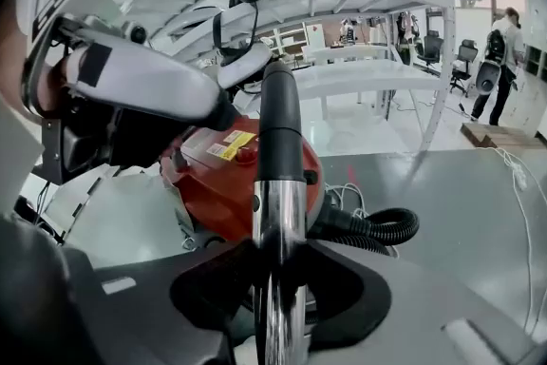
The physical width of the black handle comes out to 2.9cm.
